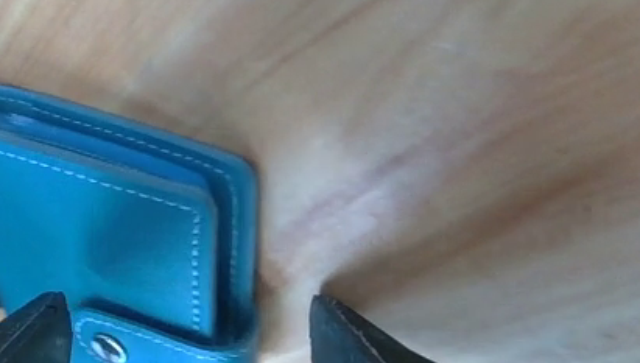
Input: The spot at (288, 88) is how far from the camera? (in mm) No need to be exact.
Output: 122 mm.
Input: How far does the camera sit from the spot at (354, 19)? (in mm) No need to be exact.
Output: 110 mm.
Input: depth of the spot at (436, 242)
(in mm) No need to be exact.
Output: 128 mm.
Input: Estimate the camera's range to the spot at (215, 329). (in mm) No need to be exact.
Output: 149 mm.
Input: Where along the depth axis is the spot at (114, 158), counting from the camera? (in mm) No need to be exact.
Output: 140 mm.
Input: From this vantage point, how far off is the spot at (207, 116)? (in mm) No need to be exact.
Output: 133 mm.
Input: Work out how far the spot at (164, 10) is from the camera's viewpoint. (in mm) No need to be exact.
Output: 123 mm.
